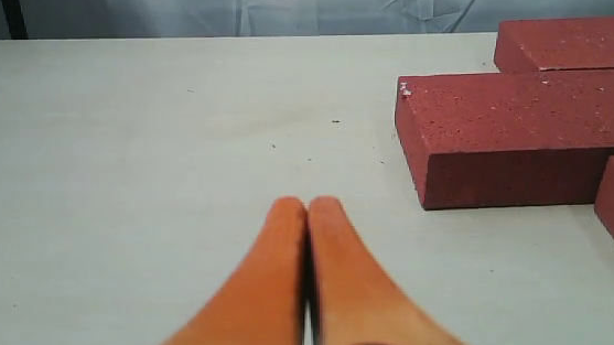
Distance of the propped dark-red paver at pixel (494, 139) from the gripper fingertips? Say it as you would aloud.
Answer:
Thirty-one centimetres
